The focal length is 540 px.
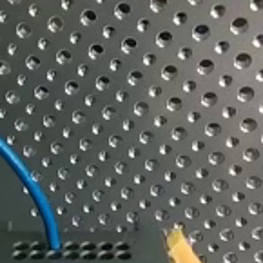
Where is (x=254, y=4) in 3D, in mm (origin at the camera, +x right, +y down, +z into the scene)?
(65, -67, 310)

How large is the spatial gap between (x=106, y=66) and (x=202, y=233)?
135mm

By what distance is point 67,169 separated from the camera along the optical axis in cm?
37.1

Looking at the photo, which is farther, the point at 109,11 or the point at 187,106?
the point at 187,106

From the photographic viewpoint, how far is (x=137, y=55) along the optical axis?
32.6cm

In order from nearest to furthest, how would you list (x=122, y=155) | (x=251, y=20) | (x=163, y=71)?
(x=251, y=20) < (x=163, y=71) < (x=122, y=155)

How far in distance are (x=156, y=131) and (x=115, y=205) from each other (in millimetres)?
67

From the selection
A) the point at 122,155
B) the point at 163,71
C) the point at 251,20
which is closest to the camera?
the point at 251,20

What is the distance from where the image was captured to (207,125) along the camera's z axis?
342 millimetres

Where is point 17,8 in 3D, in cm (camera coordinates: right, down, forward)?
(-6.7, -7.2, 32.0)

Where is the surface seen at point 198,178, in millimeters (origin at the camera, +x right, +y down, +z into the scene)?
(43, 31, 359)

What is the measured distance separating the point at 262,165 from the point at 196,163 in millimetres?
39

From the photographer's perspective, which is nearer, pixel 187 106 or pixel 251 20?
pixel 251 20

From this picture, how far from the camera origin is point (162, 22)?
0.316 meters

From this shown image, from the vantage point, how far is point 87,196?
1.233 feet

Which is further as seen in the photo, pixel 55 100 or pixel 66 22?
pixel 55 100

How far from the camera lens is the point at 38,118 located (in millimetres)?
352

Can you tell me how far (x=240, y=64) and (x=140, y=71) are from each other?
0.056 metres

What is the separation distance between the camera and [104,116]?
0.347 metres

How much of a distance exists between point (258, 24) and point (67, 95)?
116 millimetres

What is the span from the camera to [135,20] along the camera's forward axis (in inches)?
12.48

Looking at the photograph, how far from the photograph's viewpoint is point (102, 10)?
1.036 ft
